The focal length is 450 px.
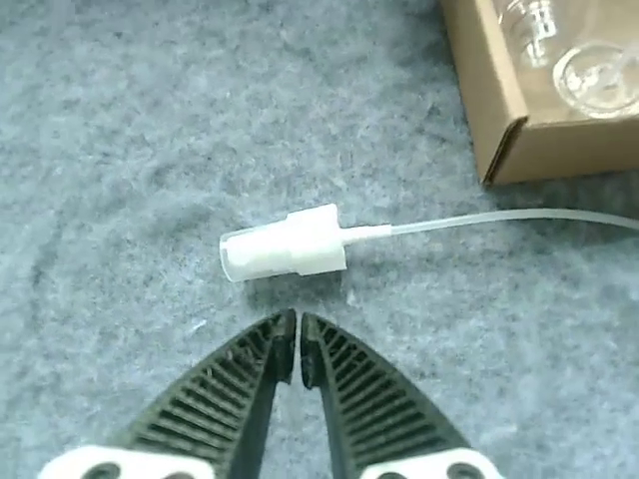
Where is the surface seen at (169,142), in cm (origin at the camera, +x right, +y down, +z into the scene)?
(-6.9, -4.1, 19.1)

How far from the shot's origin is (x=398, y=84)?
0.19m

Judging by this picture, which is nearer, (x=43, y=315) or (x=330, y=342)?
(x=330, y=342)

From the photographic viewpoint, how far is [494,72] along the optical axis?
14.0 cm

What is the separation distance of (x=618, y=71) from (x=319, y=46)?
0.12 metres

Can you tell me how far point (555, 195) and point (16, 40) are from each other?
259mm

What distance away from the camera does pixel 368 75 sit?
194mm

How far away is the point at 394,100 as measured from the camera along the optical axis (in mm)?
188

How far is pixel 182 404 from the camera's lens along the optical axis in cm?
9.1

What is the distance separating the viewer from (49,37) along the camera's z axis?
0.22 metres

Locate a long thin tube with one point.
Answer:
[499, 216]

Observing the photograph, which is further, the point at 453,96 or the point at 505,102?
the point at 453,96

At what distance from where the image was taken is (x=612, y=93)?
177 millimetres

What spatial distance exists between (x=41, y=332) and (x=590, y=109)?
22.4cm

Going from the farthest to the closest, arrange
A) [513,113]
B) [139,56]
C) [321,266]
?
[139,56] → [321,266] → [513,113]

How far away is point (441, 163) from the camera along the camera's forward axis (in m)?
0.17

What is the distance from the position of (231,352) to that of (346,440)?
3.7 cm

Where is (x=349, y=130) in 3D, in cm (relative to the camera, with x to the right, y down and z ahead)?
(0.8, -4.5, 18.5)
